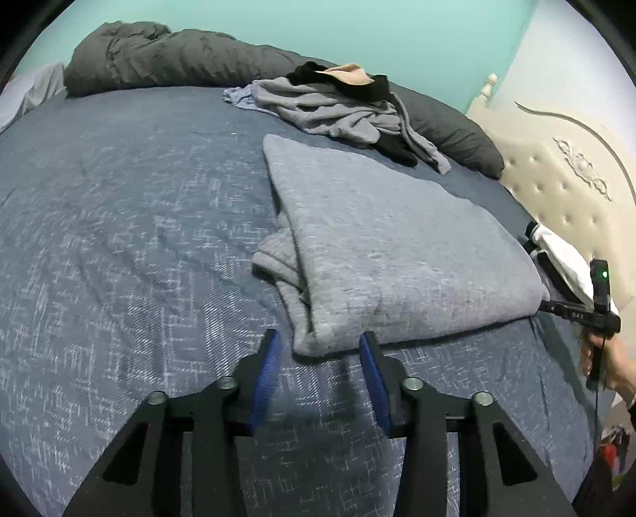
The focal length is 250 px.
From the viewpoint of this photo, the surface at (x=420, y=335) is 17.4 cm away.
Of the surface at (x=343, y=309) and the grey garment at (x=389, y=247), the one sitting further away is the grey garment at (x=389, y=247).
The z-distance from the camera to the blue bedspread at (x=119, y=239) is 14.0 cm.
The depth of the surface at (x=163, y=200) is 18.2 cm.
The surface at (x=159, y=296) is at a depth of 13.0 cm.
